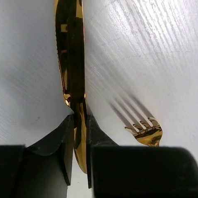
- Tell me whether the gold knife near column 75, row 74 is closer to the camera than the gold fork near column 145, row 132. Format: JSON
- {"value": true}
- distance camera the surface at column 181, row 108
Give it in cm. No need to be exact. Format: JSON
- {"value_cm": 15}
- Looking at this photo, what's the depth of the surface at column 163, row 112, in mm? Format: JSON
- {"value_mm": 148}
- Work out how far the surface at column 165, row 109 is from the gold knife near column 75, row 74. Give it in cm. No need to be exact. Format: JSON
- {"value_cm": 9}
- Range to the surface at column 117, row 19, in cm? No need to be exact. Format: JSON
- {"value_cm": 10}
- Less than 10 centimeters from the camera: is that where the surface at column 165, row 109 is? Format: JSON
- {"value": false}
